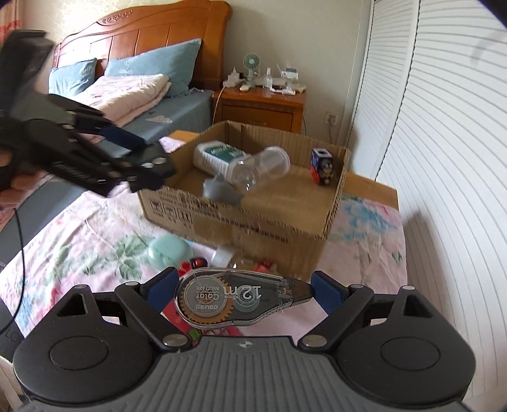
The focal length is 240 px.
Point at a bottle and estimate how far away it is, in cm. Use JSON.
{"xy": [256, 170], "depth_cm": 33.4}
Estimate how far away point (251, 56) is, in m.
1.126
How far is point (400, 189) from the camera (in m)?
0.561
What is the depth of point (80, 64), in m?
1.205
